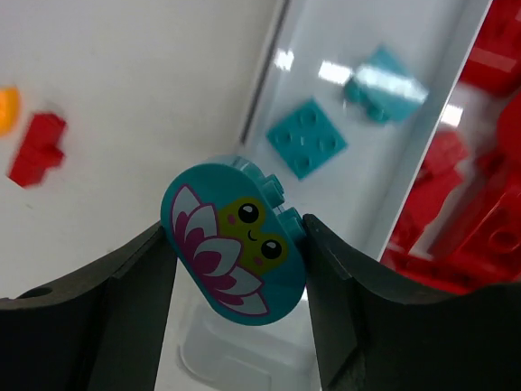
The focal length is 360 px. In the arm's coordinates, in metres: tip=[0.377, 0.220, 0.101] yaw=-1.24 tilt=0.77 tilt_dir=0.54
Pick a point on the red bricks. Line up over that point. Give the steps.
Red bricks: at (495, 228)
Going straight down, the gripper lands at: (240, 223)
Offset right in the picture ≈ 0.114 m
Offset up in the picture ≈ -0.009 m
Picture right, in the arm's axes = (cos(yaw), sin(yaw)) = (cos(-1.24), sin(-1.24)) = (0.325, -0.946)
Picture up, in the arm's axes = (-sin(yaw), cos(yaw)) = (0.946, 0.325)
Move = offset right × picture right + offset up × picture up = 0.114 × (0.325, -0.946) + (-0.009) × (0.946, 0.325) = (0.029, -0.111) m
Target = tip + move = (0.377, 0.220) + (0.029, -0.111) = (0.406, 0.109) m
Distance to move = √(0.029² + (-0.111)²) = 0.115 m
Lined up before moving (within 0.02 m)? 0.115 ≥ 0.02, so no
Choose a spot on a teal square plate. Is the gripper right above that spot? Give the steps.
Teal square plate: at (305, 137)
Going straight down, the gripper lands at: (240, 223)
Offset right in the picture ≈ 0.025 m
Offset up in the picture ≈ 0.035 m
Picture right, in the arm's axes = (cos(yaw), sin(yaw)) = (cos(-1.24), sin(-1.24)) = (0.325, -0.946)
Picture up, in the arm's axes = (-sin(yaw), cos(yaw)) = (0.946, 0.325)
Move = offset right × picture right + offset up × picture up = 0.025 × (0.325, -0.946) + 0.035 × (0.946, 0.325) = (0.041, -0.012) m
Target = tip + move = (0.377, 0.220) + (0.041, -0.012) = (0.418, 0.208) m
Distance to move = √(0.041² + (-0.012)²) = 0.043 m
Lined up (within 0.02 m)? 0.043 ≥ 0.02, so no
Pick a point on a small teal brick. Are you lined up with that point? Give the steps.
Small teal brick: at (384, 89)
Going straight down, the gripper lands at: (240, 223)
Offset right in the picture ≈ 0.061 m
Offset up in the picture ≈ 0.056 m
Picture right, in the arm's axes = (cos(yaw), sin(yaw)) = (cos(-1.24), sin(-1.24)) = (0.325, -0.946)
Picture up, in the arm's axes = (-sin(yaw), cos(yaw)) = (0.946, 0.325)
Move = offset right × picture right + offset up × picture up = 0.061 × (0.325, -0.946) + 0.056 × (0.946, 0.325) = (0.073, -0.040) m
Target = tip + move = (0.377, 0.220) + (0.073, -0.040) = (0.450, 0.180) m
Distance to move = √(0.073² + (-0.040)²) = 0.083 m
Lined up (within 0.02 m)? 0.083 ≥ 0.02, so no
